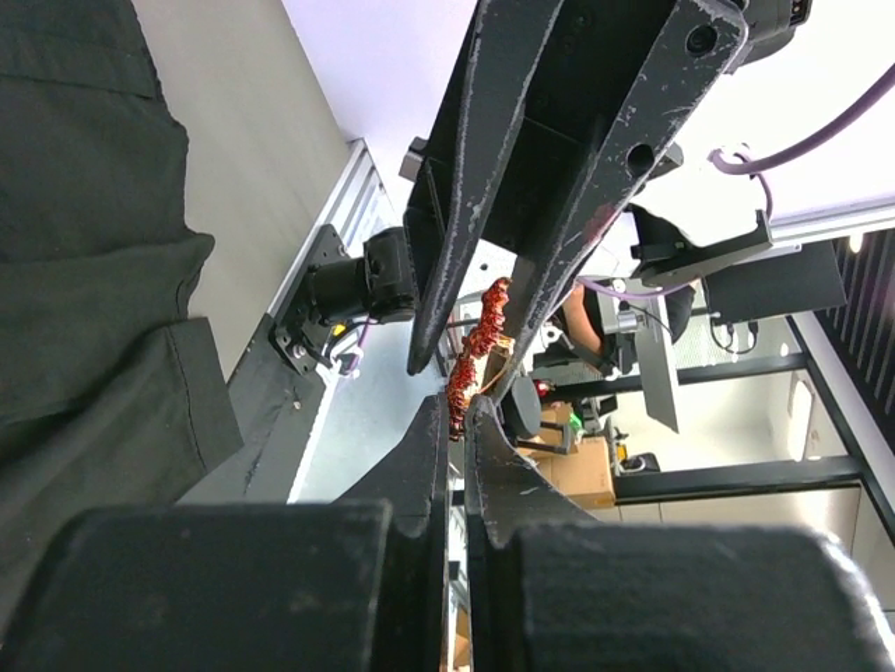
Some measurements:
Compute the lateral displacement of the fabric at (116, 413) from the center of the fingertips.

Around 20.2 centimeters left.

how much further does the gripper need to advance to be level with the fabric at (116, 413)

Roughly 8.8 centimeters ahead of the tips.

